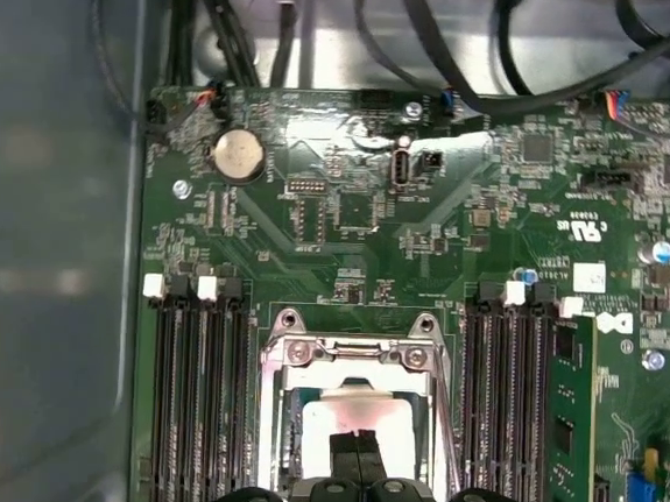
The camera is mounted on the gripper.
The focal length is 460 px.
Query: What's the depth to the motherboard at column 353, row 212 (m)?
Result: 0.191 m
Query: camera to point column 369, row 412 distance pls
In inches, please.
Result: 6.9 in
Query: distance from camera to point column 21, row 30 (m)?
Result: 0.121 m
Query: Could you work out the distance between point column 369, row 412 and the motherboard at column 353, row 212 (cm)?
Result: 8.0 cm
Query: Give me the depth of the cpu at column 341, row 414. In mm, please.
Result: 176 mm
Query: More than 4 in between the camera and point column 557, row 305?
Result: Yes
